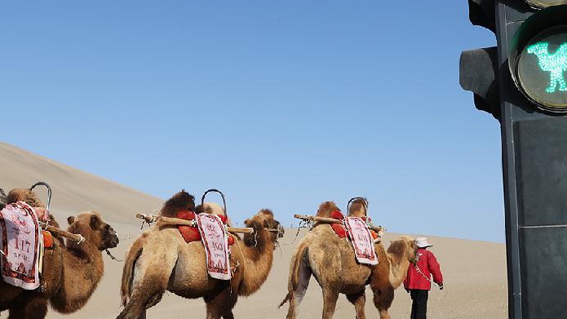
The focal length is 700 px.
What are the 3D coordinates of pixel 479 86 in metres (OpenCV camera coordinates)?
(1.14, -0.43, 4.25)

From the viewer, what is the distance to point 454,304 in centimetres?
2007

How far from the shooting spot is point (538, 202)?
394 cm

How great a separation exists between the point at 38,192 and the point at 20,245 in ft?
198

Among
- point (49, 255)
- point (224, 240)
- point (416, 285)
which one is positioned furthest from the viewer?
point (416, 285)

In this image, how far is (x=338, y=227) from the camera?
11432mm

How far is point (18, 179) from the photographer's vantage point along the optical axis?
68835 mm

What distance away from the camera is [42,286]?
7.85m

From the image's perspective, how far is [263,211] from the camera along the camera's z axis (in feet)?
37.6

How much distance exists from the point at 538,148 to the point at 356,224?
25.3 ft

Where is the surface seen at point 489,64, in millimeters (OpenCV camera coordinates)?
(1196, -552, 4239)

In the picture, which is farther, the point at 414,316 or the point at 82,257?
the point at 414,316

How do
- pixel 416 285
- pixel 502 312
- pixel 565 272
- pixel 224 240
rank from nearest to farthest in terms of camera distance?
pixel 565 272
pixel 224 240
pixel 416 285
pixel 502 312

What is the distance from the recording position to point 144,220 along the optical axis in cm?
963

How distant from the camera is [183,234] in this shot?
9.62m

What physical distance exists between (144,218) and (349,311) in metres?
11.6

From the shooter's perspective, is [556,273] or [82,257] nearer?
[556,273]

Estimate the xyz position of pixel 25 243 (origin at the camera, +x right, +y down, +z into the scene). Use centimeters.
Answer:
(-285, 93, 747)

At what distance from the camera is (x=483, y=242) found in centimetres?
4324

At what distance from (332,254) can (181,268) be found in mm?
2832

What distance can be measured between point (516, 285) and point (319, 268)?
7.35m

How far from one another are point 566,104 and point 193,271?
6438 millimetres

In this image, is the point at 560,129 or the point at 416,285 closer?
the point at 560,129
